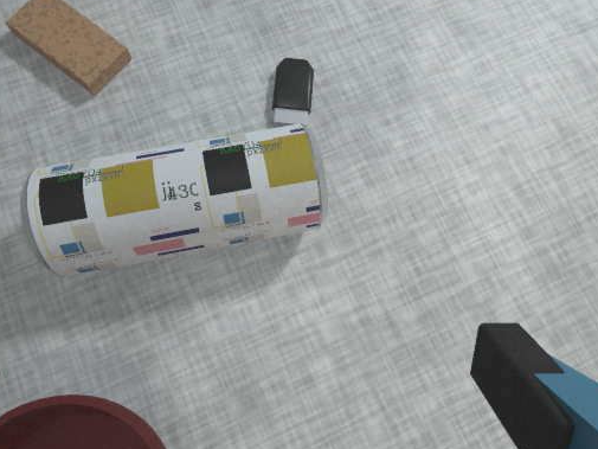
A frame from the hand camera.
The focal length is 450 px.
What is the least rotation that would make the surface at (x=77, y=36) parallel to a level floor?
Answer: 0°
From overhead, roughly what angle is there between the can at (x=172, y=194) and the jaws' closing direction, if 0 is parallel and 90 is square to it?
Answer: 12°
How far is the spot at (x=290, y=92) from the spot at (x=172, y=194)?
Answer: 105 millimetres
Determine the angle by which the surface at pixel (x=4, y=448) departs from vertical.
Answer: 26°
